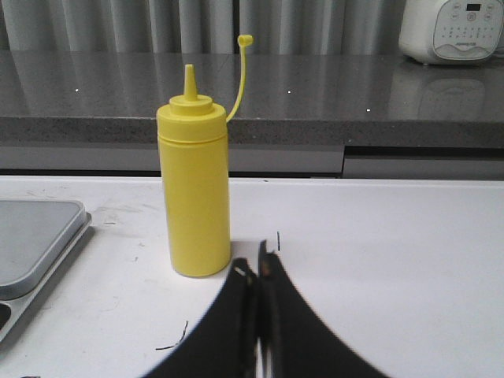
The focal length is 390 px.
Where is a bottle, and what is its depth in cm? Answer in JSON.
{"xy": [194, 191], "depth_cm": 34.9}
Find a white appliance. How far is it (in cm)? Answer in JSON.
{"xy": [456, 30], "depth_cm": 86.6}
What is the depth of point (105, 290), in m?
0.374
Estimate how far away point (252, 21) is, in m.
1.095
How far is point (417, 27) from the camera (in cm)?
91.8
